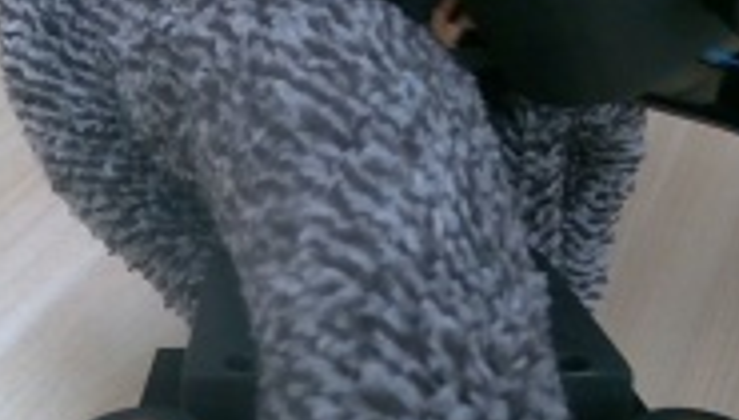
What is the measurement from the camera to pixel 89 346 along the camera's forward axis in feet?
0.584

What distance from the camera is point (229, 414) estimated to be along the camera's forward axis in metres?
0.079

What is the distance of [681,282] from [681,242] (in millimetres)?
13

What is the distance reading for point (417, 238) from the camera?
2.87 inches

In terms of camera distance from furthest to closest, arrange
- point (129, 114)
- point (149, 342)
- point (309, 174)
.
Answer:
point (149, 342) → point (129, 114) → point (309, 174)

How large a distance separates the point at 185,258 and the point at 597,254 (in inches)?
2.33

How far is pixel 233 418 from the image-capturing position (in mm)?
79

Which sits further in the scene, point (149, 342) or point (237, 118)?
point (149, 342)

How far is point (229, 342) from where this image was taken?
0.085 metres

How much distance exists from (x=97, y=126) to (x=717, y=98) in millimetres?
90

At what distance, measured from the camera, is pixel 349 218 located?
0.241 ft

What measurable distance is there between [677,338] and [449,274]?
17.0cm

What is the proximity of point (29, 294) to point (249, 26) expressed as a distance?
11.8 cm

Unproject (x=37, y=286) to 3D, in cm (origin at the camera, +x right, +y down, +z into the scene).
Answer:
(-7.2, 1.6, 18.2)

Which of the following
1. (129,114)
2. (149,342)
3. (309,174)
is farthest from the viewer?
(149,342)

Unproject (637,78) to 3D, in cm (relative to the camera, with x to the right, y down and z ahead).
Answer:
(2.6, -1.3, 8.8)

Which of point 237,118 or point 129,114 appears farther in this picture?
point 129,114

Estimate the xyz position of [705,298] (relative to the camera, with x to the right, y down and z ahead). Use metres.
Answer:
(0.087, 0.023, 0.235)

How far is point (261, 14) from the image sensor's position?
86mm

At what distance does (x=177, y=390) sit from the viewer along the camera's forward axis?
0.299 ft

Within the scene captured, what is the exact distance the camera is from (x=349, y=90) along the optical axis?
8.0 centimetres

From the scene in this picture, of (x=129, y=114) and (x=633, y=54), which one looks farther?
(x=129, y=114)

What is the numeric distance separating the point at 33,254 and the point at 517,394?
145 millimetres
